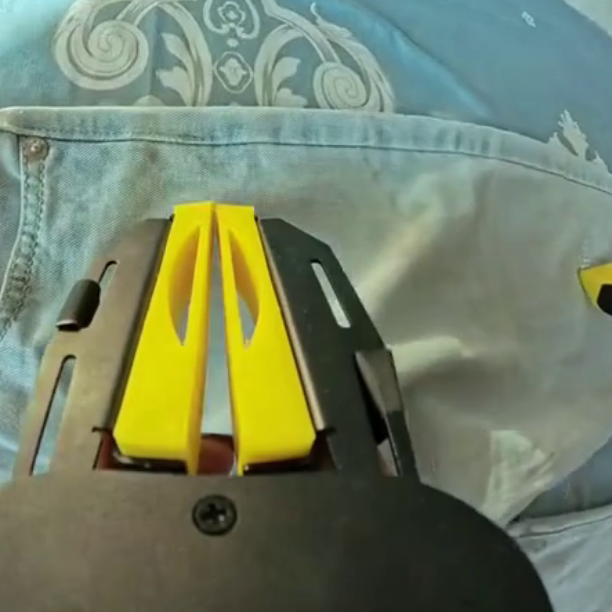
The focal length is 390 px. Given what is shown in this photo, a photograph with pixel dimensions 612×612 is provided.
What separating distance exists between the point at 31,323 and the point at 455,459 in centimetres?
29.5

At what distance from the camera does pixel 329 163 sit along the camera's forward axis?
0.867 feet

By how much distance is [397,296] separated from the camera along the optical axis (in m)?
0.272

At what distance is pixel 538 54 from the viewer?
403mm

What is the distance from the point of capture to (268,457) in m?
0.069

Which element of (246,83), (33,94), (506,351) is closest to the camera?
(33,94)

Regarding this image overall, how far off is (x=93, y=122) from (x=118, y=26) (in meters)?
0.100

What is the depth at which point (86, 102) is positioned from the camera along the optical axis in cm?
20.3

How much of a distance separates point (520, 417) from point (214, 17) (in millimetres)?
413

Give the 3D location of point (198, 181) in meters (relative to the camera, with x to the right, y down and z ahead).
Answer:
(-0.066, -0.077, 0.227)

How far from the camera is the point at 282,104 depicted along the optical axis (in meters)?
0.257

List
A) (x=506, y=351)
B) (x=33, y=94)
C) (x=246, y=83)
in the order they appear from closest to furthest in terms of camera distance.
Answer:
(x=33, y=94) → (x=246, y=83) → (x=506, y=351)

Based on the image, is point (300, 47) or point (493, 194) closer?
point (300, 47)

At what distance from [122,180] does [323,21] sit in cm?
22.9

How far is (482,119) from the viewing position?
33.4cm

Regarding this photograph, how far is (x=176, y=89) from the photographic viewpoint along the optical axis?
227 mm

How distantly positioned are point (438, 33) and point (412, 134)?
5.95 inches

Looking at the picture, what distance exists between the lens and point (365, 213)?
270 millimetres

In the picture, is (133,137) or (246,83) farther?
(246,83)

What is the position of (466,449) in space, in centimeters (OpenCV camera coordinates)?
(12.4, 11.1, 28.5)

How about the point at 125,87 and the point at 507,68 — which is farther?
the point at 507,68

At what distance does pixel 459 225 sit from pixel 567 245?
0.523 ft

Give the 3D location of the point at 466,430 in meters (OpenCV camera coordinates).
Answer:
(0.123, 0.096, 0.286)
